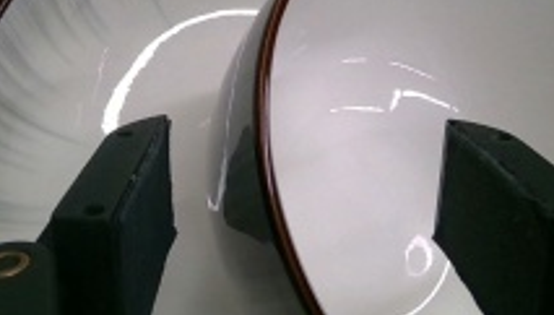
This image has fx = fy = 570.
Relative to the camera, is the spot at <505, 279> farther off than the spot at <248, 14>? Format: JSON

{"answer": false}

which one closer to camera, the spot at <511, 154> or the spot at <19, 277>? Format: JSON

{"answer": "spot at <19, 277>"}

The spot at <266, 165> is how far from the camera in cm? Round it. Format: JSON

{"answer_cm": 8}

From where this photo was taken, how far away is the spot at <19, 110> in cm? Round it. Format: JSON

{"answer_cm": 12}

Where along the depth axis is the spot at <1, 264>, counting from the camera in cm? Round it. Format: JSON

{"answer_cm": 7}

